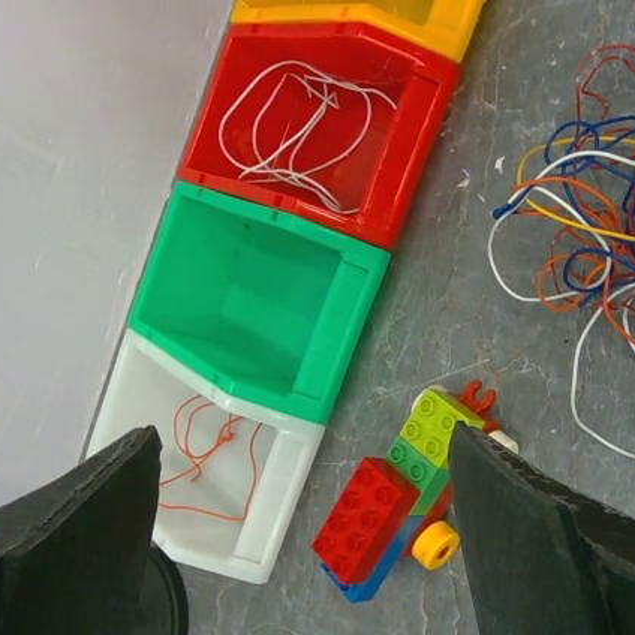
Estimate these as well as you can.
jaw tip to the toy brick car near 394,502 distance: 201 mm
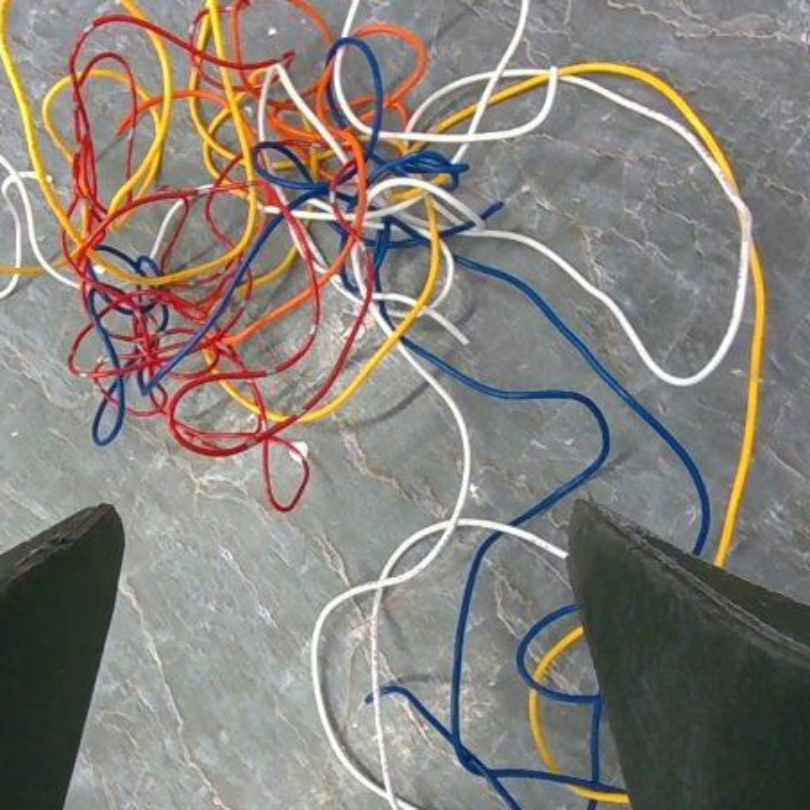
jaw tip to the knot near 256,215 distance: 112 mm
